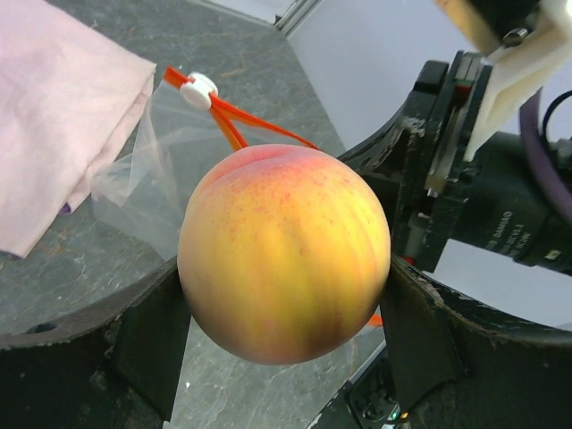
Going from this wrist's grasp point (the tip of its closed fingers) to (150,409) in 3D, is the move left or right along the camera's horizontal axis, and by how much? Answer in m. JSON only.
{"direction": "left", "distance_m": 0.036}

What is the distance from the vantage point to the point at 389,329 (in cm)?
12.5

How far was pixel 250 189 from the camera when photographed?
102 millimetres

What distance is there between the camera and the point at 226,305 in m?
0.099

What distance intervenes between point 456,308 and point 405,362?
1.31 inches

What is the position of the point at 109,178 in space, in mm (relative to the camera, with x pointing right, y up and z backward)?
(-201, 39, -382)

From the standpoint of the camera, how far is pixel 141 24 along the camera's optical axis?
0.525m

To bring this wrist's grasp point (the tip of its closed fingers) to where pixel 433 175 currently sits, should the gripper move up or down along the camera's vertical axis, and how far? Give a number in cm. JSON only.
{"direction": "up", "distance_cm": 3.3}

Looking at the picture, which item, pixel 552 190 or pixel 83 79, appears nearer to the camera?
pixel 552 190

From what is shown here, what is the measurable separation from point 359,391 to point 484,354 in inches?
19.48

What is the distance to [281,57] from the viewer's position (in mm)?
786

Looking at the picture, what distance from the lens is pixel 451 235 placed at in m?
0.165

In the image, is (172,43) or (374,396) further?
(172,43)

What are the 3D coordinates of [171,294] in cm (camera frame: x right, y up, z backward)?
(-3.8, -2.6, -11.1)

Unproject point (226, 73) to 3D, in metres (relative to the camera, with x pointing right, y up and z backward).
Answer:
(-0.116, 0.250, -0.620)

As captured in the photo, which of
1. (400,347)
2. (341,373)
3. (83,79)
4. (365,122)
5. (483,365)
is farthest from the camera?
(365,122)

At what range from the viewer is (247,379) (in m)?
0.398

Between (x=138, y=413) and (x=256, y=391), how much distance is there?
0.349m

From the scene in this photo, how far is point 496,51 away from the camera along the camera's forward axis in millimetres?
107

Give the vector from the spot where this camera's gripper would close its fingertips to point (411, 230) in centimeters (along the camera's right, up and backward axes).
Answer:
(6.1, 1.1, -2.0)

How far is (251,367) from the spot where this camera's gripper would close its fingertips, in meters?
0.309

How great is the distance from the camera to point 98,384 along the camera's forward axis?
6.9 cm

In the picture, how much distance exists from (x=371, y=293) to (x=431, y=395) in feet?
0.101

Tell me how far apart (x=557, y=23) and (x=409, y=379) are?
110 millimetres

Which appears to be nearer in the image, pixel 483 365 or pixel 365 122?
pixel 483 365

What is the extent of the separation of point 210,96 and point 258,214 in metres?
0.097

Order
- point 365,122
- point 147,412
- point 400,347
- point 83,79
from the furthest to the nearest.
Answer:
point 365,122 → point 83,79 → point 400,347 → point 147,412
